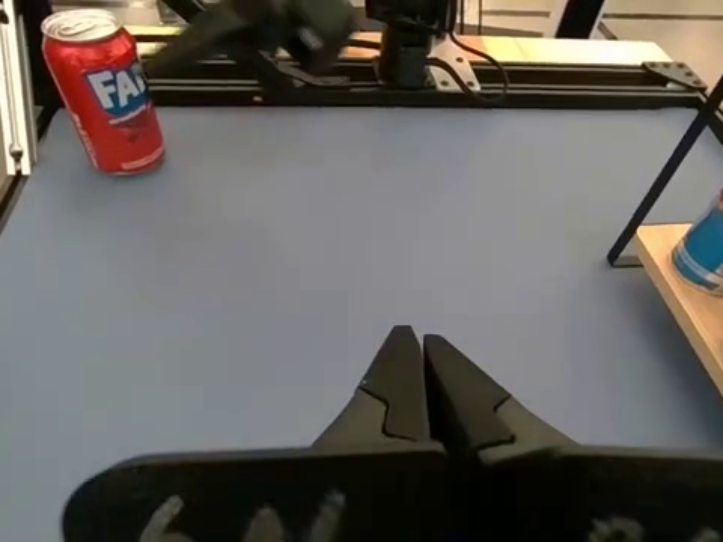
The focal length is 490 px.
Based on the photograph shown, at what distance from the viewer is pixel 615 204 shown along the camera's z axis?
1.555 feet

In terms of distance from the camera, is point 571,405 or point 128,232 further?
point 128,232

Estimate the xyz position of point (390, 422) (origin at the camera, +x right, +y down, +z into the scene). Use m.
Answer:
(0.004, 0.020, 0.066)

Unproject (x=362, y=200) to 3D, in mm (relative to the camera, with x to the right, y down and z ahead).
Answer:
(1, -64, 453)

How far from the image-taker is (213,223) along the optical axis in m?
0.42

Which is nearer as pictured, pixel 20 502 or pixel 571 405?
pixel 20 502

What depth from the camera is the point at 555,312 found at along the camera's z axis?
38.6 centimetres

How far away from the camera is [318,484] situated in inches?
1.40

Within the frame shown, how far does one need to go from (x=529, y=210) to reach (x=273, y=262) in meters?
0.24

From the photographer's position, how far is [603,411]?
33.4 centimetres

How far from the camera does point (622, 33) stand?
8.731 ft

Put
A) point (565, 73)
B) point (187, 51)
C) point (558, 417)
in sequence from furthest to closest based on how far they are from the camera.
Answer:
point (565, 73) → point (558, 417) → point (187, 51)

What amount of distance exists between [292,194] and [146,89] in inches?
5.83

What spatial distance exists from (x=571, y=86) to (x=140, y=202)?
0.50 meters

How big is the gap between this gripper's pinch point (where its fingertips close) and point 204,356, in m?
0.27

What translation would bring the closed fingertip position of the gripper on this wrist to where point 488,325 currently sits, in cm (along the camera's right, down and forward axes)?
(8.4, 2.3, 26.5)

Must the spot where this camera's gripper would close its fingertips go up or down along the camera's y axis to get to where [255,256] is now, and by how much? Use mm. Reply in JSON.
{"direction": "up", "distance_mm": 31}

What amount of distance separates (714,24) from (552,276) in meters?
3.44

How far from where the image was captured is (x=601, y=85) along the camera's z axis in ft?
1.98

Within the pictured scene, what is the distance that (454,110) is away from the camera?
1.831 feet

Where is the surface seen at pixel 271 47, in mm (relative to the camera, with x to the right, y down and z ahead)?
(-50, -124, 274)

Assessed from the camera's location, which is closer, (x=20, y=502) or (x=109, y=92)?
(x=20, y=502)

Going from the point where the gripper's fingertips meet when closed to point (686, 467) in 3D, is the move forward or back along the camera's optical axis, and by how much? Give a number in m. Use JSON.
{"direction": "back", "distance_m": 0.074}

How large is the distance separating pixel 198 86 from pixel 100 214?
18.7 centimetres

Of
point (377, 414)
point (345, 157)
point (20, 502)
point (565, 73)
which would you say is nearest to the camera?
point (377, 414)

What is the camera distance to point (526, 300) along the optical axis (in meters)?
0.39

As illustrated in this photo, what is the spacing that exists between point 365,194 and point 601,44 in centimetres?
47.1
